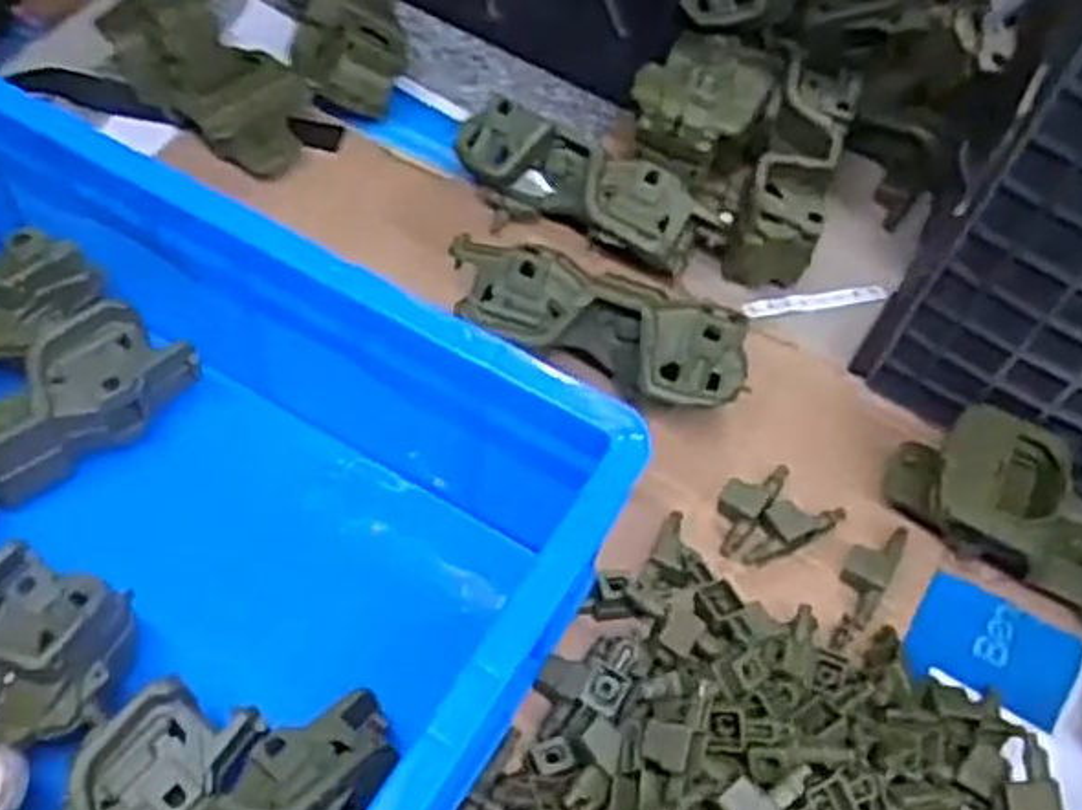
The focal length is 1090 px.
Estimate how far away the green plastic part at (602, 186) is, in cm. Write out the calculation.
Endpoints: (457, 135), (695, 238)
Physical size ≈ 17.1 cm
Apparent size = sqrt((695 - 457)^2 + (238 - 135)^2) = 259 px
Depth = focal length * physical size / apparent size = 1090 * 17.1 / 259 = 72.0 cm
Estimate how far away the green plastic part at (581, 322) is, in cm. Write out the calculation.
Endpoints: (452, 257), (748, 357)
Physical size ≈ 19.0 cm
Apparent size = sqrt((748 - 452)^2 + (357 - 257)^2) = 312 px
Depth = focal length * physical size / apparent size = 1090 * 19.0 / 312 = 66.4 cm
